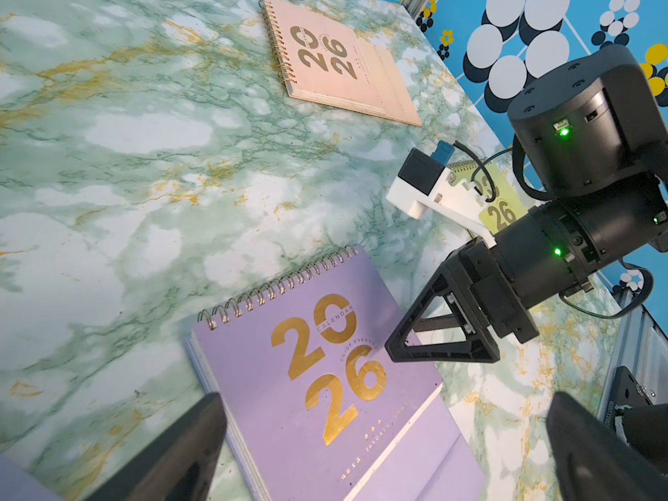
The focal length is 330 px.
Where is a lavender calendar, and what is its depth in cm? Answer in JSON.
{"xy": [323, 405], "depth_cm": 22.4}
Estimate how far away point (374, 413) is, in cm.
24.2
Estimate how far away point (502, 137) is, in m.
0.729
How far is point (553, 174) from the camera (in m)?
0.200
